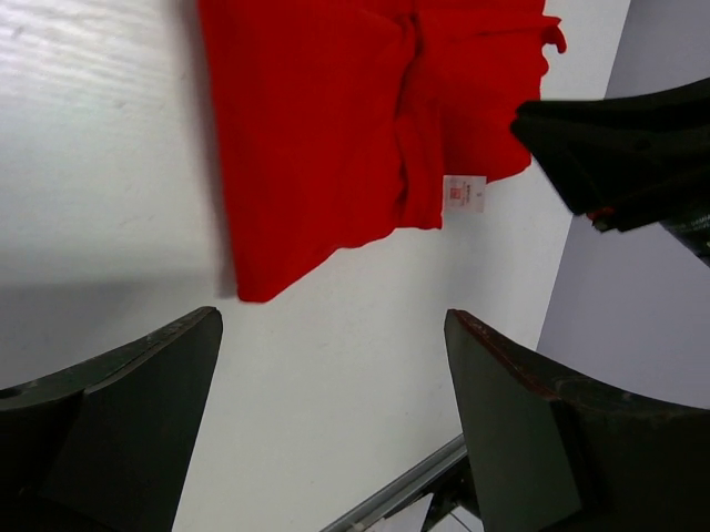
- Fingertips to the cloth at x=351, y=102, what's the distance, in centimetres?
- 13.7 centimetres
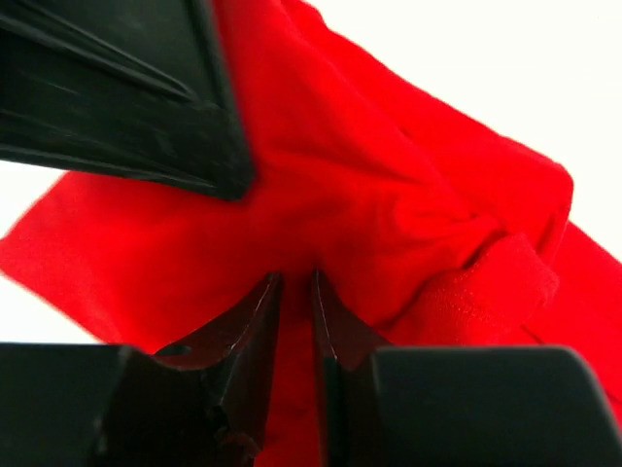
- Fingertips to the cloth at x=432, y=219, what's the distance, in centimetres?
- 5.7 centimetres
